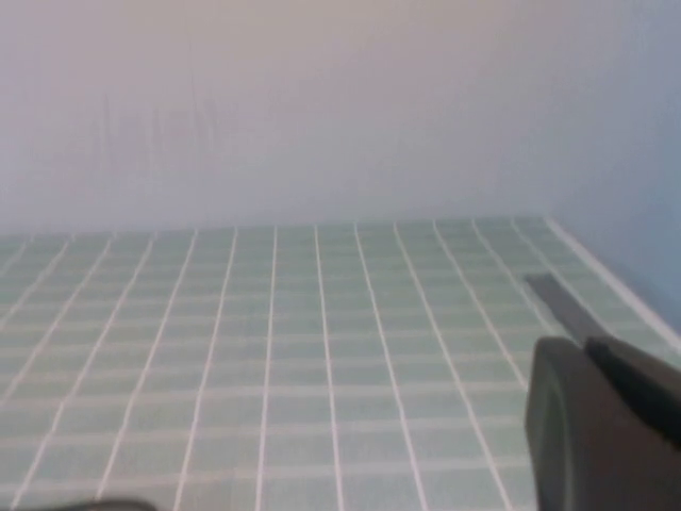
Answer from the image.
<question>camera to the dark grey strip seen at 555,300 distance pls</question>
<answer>Around 0.64 metres.</answer>
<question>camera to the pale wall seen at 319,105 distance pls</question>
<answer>Around 0.78 metres.</answer>
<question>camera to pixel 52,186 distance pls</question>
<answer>Around 0.80 metres.</answer>
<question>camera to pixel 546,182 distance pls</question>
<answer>Around 0.85 metres.</answer>
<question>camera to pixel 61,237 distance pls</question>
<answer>Around 0.83 metres.</answer>
